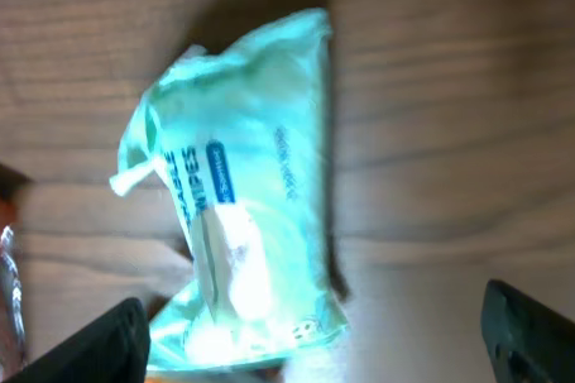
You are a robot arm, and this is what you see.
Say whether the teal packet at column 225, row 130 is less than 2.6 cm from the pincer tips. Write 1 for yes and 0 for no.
0
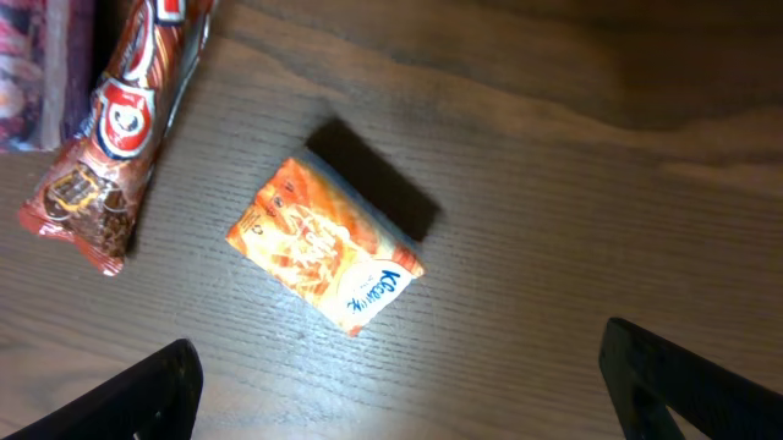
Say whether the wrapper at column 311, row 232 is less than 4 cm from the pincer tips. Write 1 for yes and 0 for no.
0
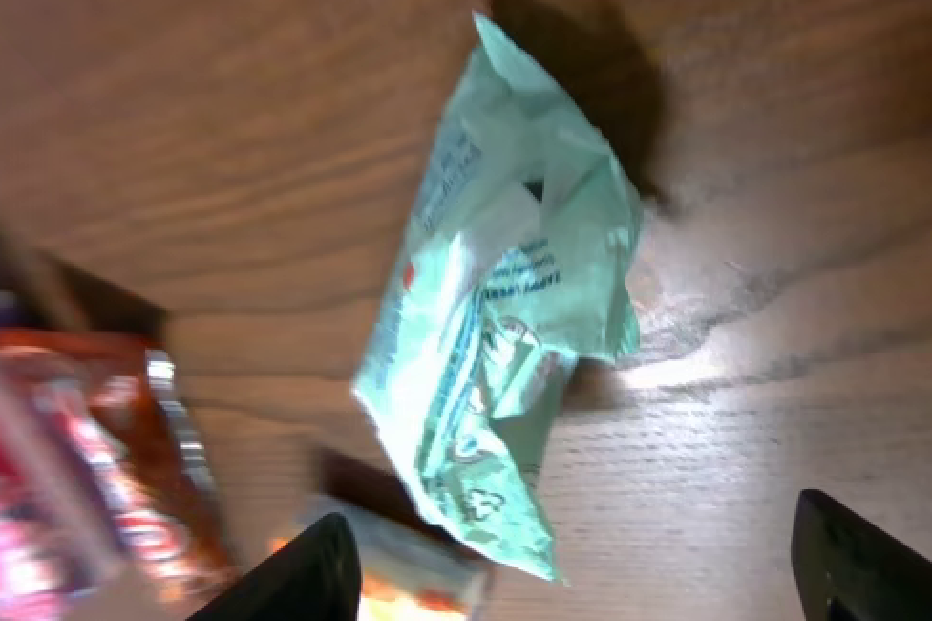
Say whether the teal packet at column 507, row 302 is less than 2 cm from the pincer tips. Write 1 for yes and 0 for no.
0
